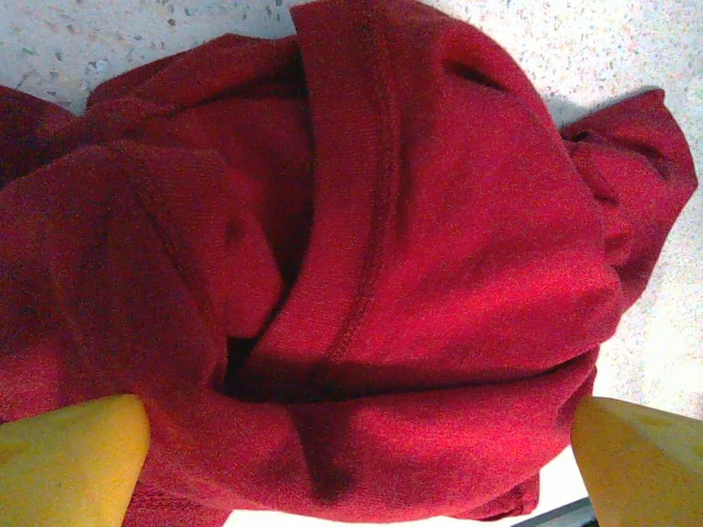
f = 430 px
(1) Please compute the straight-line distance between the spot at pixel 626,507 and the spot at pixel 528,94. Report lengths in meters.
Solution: 0.125 m
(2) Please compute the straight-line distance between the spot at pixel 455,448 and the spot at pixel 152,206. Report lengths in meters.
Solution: 0.115 m
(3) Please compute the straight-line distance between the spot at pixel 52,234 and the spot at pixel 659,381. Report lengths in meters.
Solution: 0.505 m
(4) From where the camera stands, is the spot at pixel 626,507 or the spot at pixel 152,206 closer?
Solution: the spot at pixel 626,507
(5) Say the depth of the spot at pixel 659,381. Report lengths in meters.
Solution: 0.416 m
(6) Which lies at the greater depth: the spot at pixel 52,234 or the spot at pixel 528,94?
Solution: the spot at pixel 528,94
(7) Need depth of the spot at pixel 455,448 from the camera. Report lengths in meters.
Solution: 0.137 m
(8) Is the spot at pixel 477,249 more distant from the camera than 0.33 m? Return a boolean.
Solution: false
